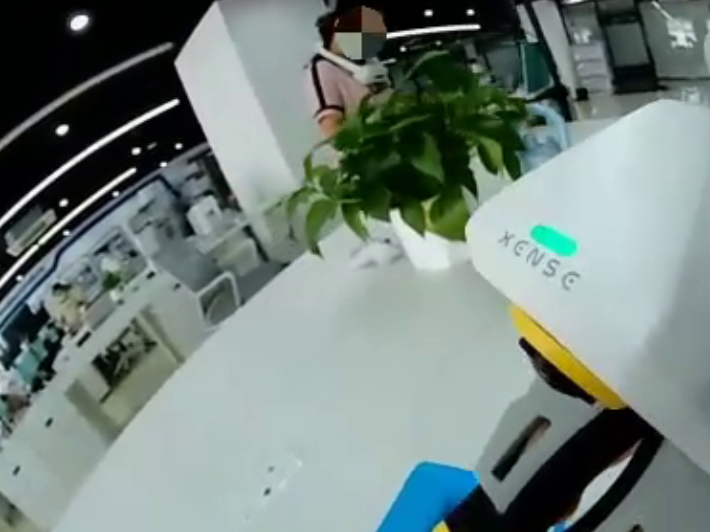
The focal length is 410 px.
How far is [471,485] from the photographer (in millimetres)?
250

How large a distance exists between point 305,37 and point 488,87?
8.984 feet

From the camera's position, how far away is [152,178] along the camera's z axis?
14.467 ft

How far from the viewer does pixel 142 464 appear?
1.942 feet

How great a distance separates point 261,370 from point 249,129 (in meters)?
2.532

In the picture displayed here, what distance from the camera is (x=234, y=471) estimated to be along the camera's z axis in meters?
0.457

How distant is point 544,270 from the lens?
53 mm

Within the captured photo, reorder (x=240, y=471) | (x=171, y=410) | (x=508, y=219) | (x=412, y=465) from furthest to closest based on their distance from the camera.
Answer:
(x=171, y=410) > (x=240, y=471) > (x=412, y=465) > (x=508, y=219)

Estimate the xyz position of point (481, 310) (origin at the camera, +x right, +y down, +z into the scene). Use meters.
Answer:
(0.165, 0.058, 0.508)

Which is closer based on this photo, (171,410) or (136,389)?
(171,410)

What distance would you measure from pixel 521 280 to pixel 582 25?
5526 millimetres

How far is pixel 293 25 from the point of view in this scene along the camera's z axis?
105.12 inches

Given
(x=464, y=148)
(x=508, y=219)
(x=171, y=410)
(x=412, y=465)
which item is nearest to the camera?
(x=508, y=219)

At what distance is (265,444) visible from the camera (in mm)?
476

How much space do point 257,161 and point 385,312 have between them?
257.6cm

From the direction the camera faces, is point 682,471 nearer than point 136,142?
Yes

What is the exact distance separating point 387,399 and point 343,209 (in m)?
0.324

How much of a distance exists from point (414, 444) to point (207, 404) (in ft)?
1.414

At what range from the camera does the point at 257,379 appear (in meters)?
0.631

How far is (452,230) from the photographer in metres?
0.558

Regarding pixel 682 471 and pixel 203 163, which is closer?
pixel 682 471

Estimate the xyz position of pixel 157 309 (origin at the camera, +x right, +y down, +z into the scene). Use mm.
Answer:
(-1266, 202, 2353)

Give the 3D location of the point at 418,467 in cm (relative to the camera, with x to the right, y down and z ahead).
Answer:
(4.3, 14.8, 26.9)
